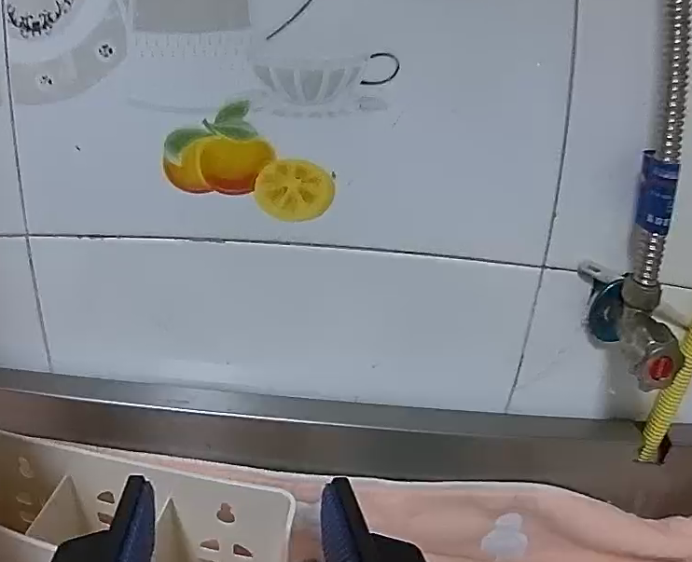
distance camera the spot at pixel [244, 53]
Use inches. 11.5 in
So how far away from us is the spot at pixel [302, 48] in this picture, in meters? 0.293 m
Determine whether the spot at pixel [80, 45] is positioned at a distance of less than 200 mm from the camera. no
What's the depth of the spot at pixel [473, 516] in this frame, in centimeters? 37.9 cm
